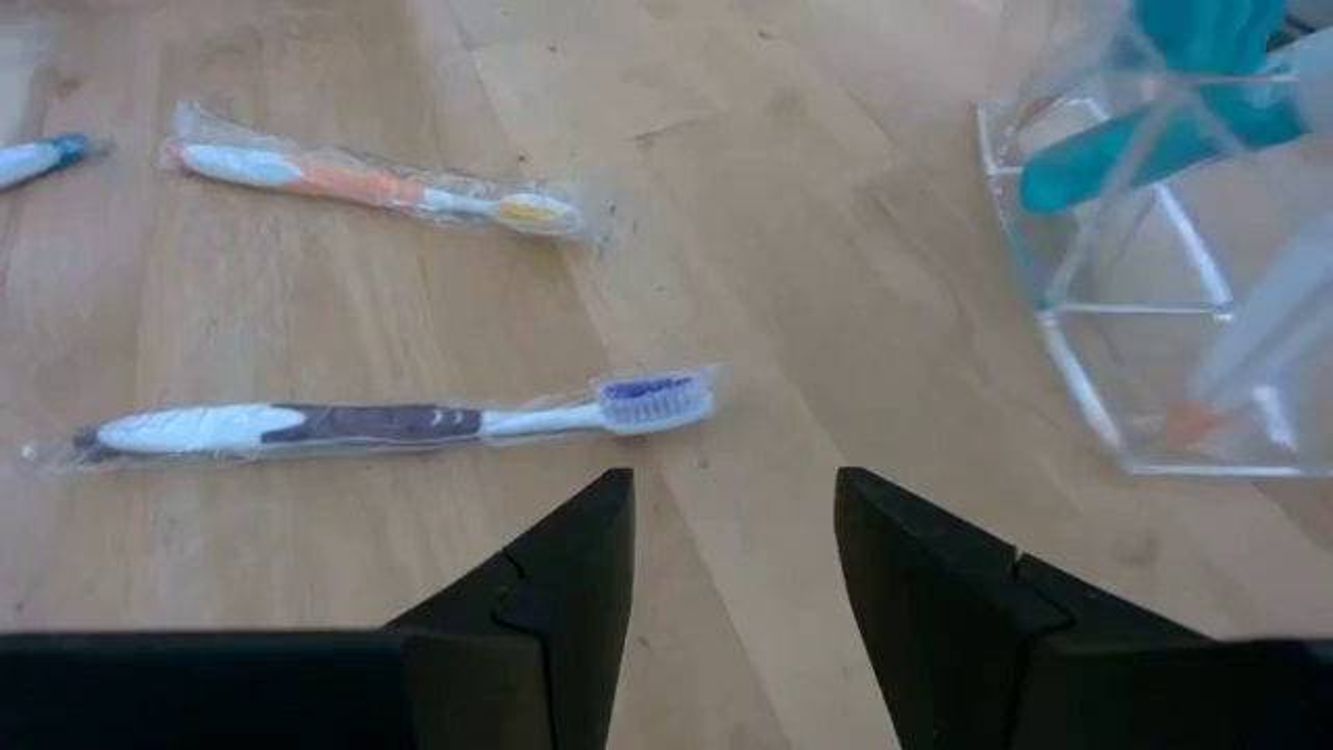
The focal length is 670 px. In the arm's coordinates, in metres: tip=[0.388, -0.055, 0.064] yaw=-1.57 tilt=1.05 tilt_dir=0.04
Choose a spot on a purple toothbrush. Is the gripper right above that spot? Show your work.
Purple toothbrush: pixel (396, 426)
Spot straight below the gripper: (733, 628)
Error right in the picture ~ -0.090 m
Error up in the picture ~ 0.054 m
Picture right, in the arm's axes = (cos(yaw), sin(yaw)) = (cos(-1.57), sin(-1.57)) = (0.001, -1.000)
Picture up, in the arm's axes = (-sin(yaw), cos(yaw)) = (1.000, 0.001)
Move = error right * picture right + error up * picture up = -0.090 * (0.001, -1.000) + 0.054 * (1.000, 0.001) = (0.054, 0.090) m
Target = tip + move = (0.388, -0.055) + (0.054, 0.090) = (0.442, 0.035) m
Length of the move = sqrt(0.054**2 + 0.090**2) = 0.105 m
Lined up (within 0.02 m)? 0.105 >= 0.02, so no
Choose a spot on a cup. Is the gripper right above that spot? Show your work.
Cup: pixel (1167, 313)
Spot straight below the gripper: (733, 628)
Error right in the picture ~ 0.142 m
Error up in the picture ~ 0.094 m
Picture right, in the arm's axes = (cos(yaw), sin(yaw)) = (cos(-1.57), sin(-1.57)) = (0.001, -1.000)
Picture up, in the arm's axes = (-sin(yaw), cos(yaw)) = (1.000, 0.001)
Move = error right * picture right + error up * picture up = 0.142 * (0.001, -1.000) + 0.094 * (1.000, 0.001) = (0.094, -0.142) m
Target = tip + move = (0.388, -0.055) + (0.094, -0.142) = (0.482, -0.197) m
Length of the move = sqrt(0.094**2 + (-0.142)**2) = 0.170 m
Lined up (within 0.02 m)? 0.170 >= 0.02, so no
